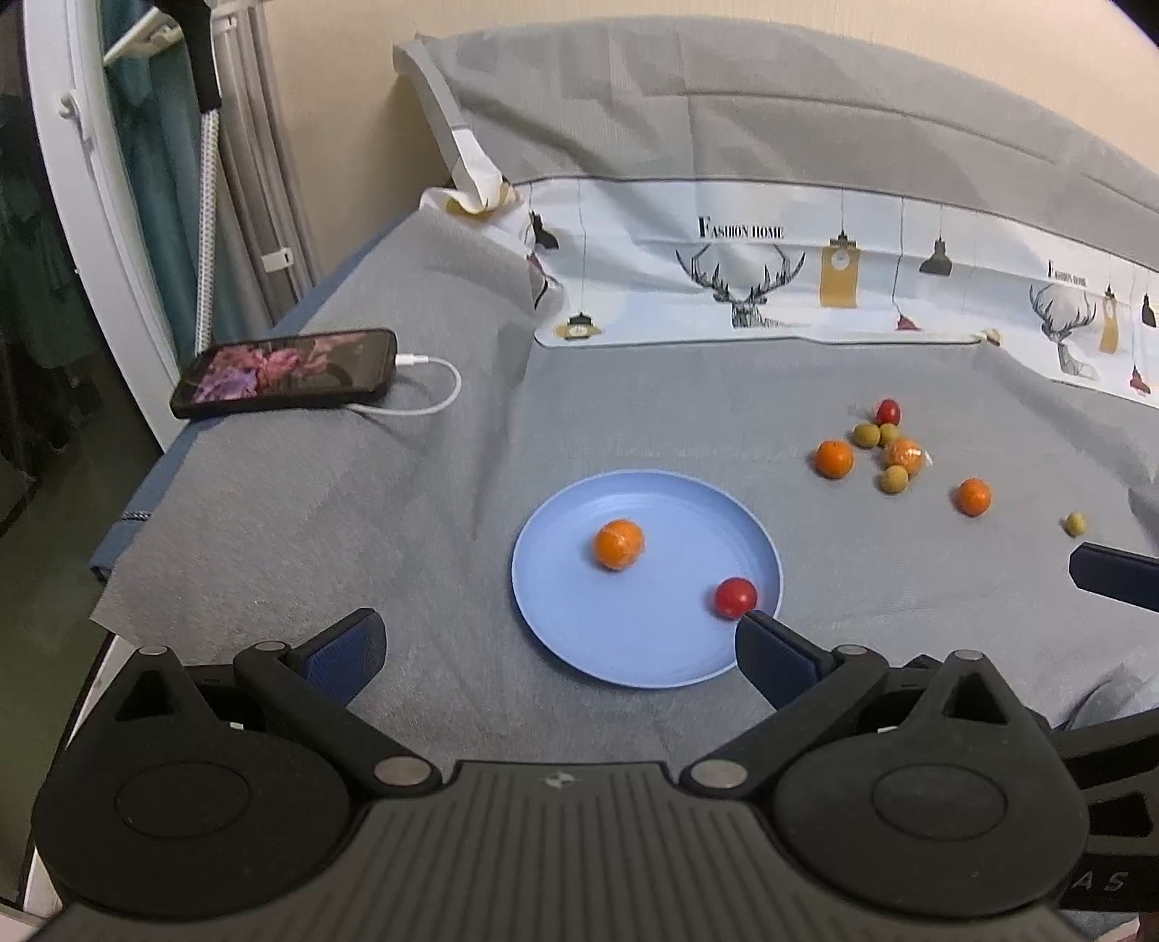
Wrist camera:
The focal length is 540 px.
Operator: Camera distance of the printed white cloth at pixel <833, 275> in millimeters?
Robot: 676 mm or so.
Operator: Camera distance of the red tomato at pixel <734, 598> in millimeters?
Robot: 361 mm or so.
Operator: Camera distance of the orange mandarin at pixel <619, 545> in millimeters?
Robot: 390 mm or so.
Operator: Camera distance of the blue plate at pixel <579, 638> in millimeters?
Robot: 359 mm or so.
Operator: Camera distance of the phone at pixel <285, 371> in millimeters?
Robot: 322 mm or so.
Operator: Not the length, the width: how wide is the orange mandarin at pixel <619, 545> in millimeters?
Robot: Maybe 42 mm.
